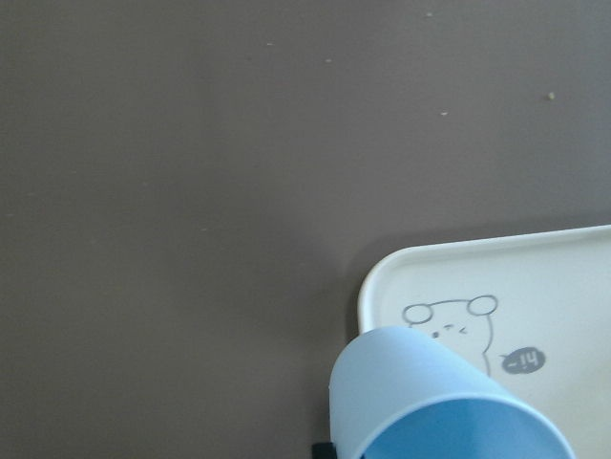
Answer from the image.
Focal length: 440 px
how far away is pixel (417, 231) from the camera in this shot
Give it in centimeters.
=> 27.5 cm, roughly.
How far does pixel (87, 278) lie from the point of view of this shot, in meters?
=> 0.258 m or so.
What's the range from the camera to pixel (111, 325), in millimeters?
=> 259 mm, roughly.
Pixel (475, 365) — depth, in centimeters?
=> About 27.8 cm.
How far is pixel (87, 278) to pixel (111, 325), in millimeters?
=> approx 31 mm
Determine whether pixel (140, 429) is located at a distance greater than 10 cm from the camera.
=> yes
